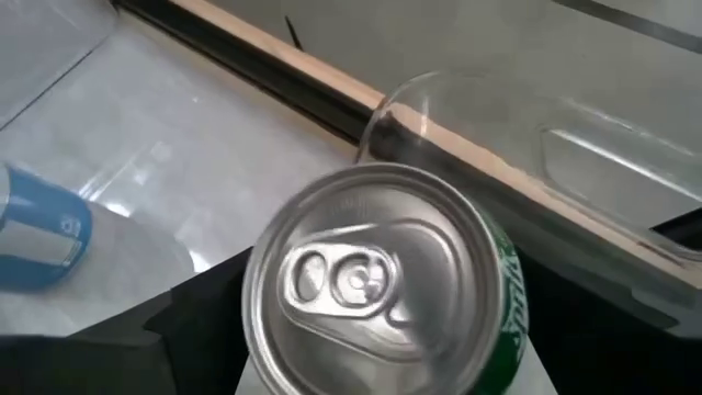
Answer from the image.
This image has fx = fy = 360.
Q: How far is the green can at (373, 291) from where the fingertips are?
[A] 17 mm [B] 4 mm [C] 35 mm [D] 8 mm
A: [C] 35 mm
